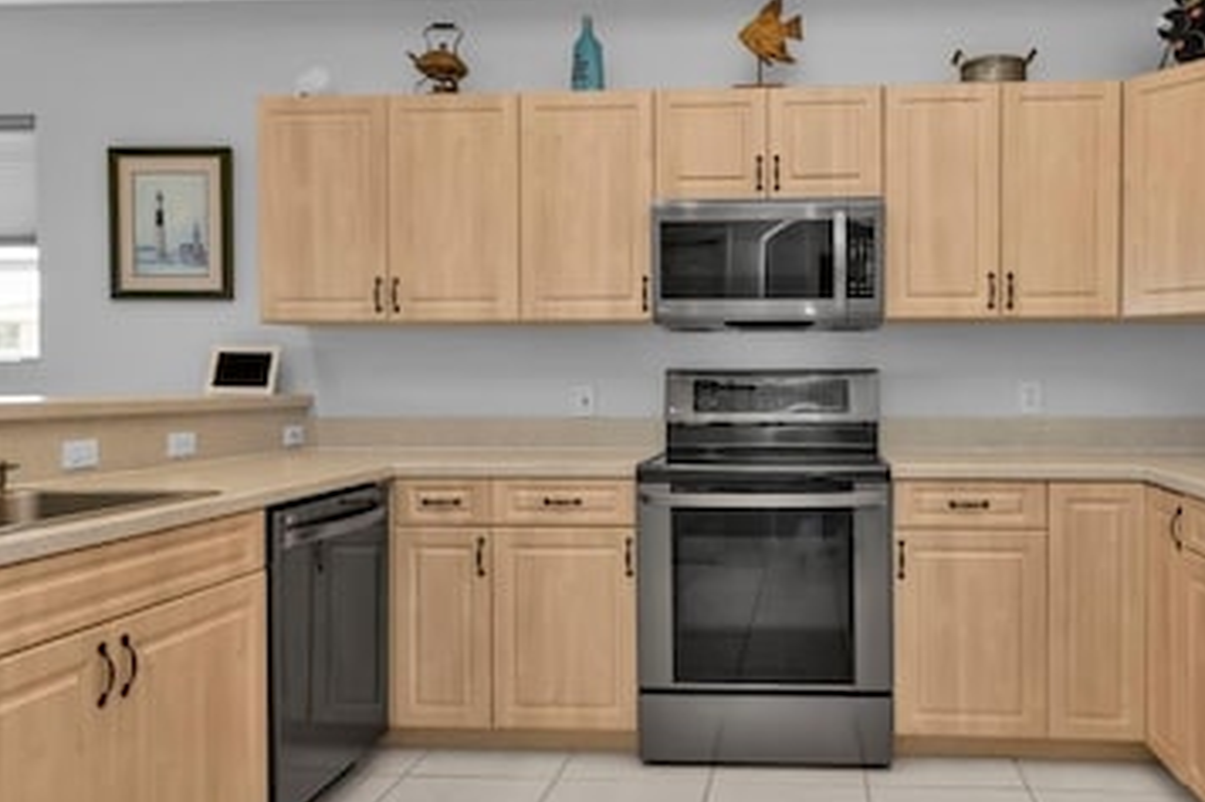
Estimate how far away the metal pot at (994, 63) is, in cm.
340.8
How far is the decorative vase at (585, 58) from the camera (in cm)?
360.4
